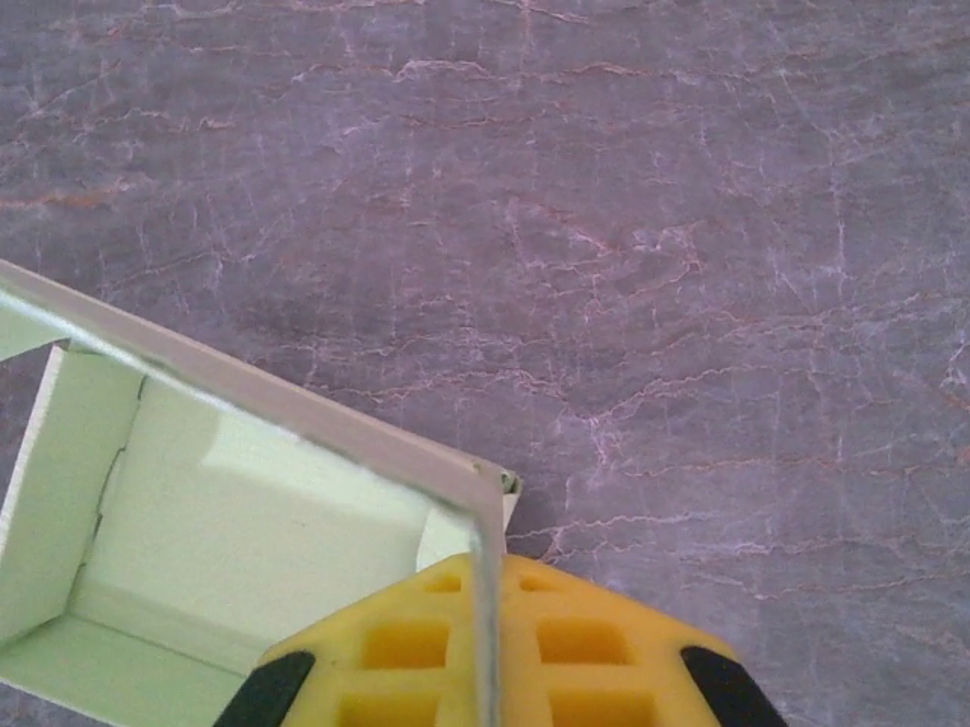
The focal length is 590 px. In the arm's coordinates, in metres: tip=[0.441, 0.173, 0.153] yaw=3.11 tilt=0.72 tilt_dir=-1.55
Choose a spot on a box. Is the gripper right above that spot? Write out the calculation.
Box: at (200, 506)
Where the gripper would land: (510, 547)
Offset right in the picture ≈ -0.114 m
Offset up in the picture ≈ 0.014 m
Picture right, in the arm's axes = (cos(yaw), sin(yaw)) = (cos(3.11), sin(3.11)) = (-1.000, 0.032)
Picture up, in the arm's axes = (-sin(yaw), cos(yaw)) = (-0.032, -1.000)
Move = offset right × picture right + offset up × picture up = -0.114 × (-1.000, 0.032) + 0.014 × (-0.032, -1.000) = (0.114, -0.018) m
New position = tip + move = (0.441, 0.173) + (0.114, -0.018) = (0.555, 0.155) m
Length of the move = √(0.114² + (-0.018)²) = 0.115 m
Lined up (within 0.02 m)? 0.115 ≥ 0.02, so no
